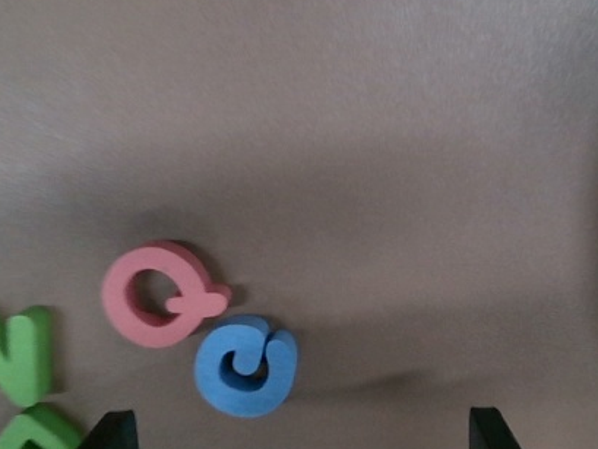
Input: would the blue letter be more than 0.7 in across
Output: yes
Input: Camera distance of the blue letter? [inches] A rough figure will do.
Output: 7 in
